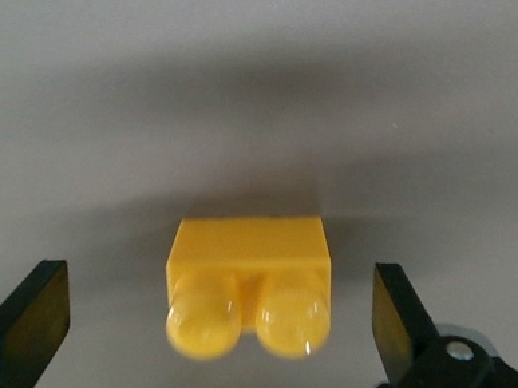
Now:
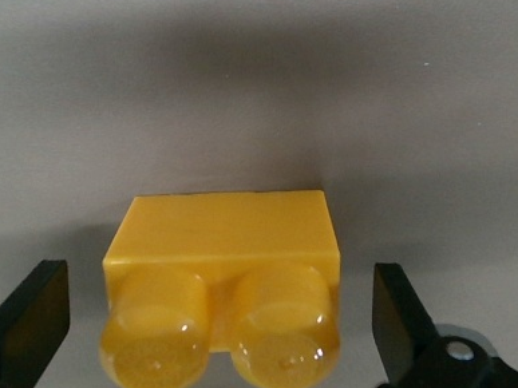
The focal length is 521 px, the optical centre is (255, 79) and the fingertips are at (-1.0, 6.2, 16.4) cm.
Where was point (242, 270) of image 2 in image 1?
[262, 272]
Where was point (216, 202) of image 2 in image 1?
[241, 225]
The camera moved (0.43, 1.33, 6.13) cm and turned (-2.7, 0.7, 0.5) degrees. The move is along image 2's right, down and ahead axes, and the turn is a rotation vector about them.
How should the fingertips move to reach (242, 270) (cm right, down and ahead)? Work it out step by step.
Match in image 1: (262, 272)
Lens distortion: small
Without the rotation = (262, 272) rotated by (2.7, -0.7, -0.5) degrees = (257, 244)
Parallax in y = 244 - 270 = -26 px
Pixels from centre = 244 - 79 = 165 px
Depth = (focal length × move down - pixels from centre × move ahead) / parallax = (521 × 1.33 - 165 × 6.13) / (-26) = (692.93 - 1011.45) / (-26) = -318.52 / (-26) = 12.3 cm
Right of the camera = (x - centre x) × depth / focal length = (242 - 255) × 12.3 / 521 = -0.3 cm
Down from the camera = (y - centre y) × depth / focal length = (270 - 79) × 12.3 / 521 = 4.5 cm
Offset = (right, down, depth) - fingertips = (-0.3, 4.5, 12.3) - (-1.0, 6.2, 16.4) = (0.7, -1.7, -4.1) cm
Is that point where the fingertips would close? no
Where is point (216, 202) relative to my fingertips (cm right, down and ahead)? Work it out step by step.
Match in image 1: (241, 225)
Lens distortion: small
Without the rotation = (241, 225) rotated by (2.7, -0.7, -0.5) degrees = (236, 199)
Parallax in x = 236 - 216 = 20 px
Pixels from centre = 236 - 255 = -19 px
Depth = (focal length × move right - pixels from centre × move ahead) / parallax = (521 × 0.43 - (-19) × 6.13) / 20 = (224.03 - (-116.47)) / 20 = 340.5 / 20 = 17.0 cm
Right of the camera = (x - centre x) × depth / focal length = (216 - 255) × 17.0 / 521 = -1.3 cm
Down from the camera = (y - centre y) × depth / focal length = (202 - 79) × 17.0 / 521 = 4.0 cm
Offset = (right, down, depth) - fingertips = (-1.3, 4.0, 17.0) - (-1.0, 6.2, 16.4) = (-0.3, -2.2, 0.6) cm
Is that point where the fingertips would close? no
